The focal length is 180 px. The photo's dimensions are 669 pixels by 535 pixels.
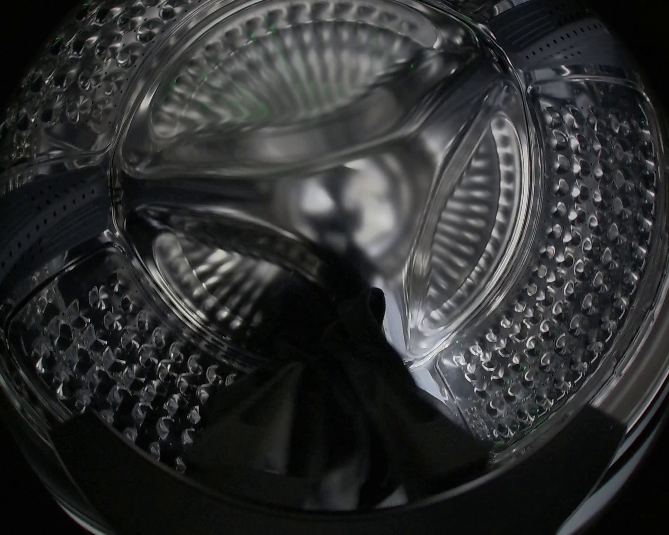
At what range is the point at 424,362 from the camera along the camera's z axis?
0.242m

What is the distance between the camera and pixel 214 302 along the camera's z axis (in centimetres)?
18.5

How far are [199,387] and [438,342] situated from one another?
31.9 cm

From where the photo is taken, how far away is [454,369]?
21.2cm

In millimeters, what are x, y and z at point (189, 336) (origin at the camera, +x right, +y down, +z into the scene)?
(-179, 86, 178)

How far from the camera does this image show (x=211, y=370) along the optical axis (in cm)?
17.6

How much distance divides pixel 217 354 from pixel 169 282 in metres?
0.109

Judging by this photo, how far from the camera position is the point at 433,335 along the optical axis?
227 millimetres

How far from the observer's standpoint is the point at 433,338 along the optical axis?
0.754ft

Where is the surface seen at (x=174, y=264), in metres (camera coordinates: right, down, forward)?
(-0.170, -0.003, 0.154)

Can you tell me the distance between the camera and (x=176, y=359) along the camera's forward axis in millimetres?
150

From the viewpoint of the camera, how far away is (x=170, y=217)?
0.125 meters

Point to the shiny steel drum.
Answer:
(592, 208)
